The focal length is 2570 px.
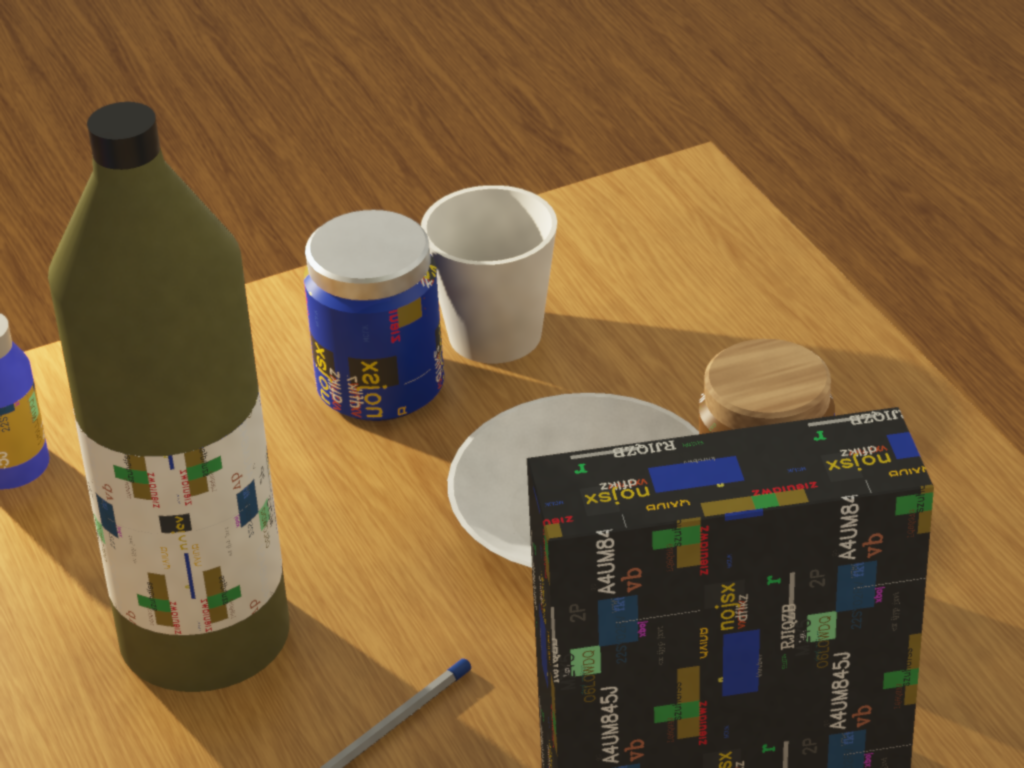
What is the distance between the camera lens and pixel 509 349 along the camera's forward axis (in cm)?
147.3

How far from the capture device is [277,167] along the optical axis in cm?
314.6

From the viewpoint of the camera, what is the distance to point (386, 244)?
55.24 inches

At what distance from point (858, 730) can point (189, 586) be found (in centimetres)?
32.7

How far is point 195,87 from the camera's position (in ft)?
10.814

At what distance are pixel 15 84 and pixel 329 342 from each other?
2.016m

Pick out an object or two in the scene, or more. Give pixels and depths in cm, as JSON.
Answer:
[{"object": "bottle", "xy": [169, 416], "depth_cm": 117.3}]

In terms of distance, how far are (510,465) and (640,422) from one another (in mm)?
75

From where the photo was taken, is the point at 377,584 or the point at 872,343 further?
the point at 872,343

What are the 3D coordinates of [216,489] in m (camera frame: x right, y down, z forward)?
(-0.139, 0.050, 1.209)

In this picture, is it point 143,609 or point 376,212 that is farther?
point 376,212

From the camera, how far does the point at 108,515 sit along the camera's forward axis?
122.6 cm

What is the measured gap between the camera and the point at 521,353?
58.29 inches

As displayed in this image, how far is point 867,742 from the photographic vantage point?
1.166 metres

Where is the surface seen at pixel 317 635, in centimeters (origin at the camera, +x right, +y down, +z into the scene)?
(-9.9, 12.8, 131.2)

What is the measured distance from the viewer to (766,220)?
1.579 m

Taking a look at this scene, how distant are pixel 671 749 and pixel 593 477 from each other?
5.63 inches
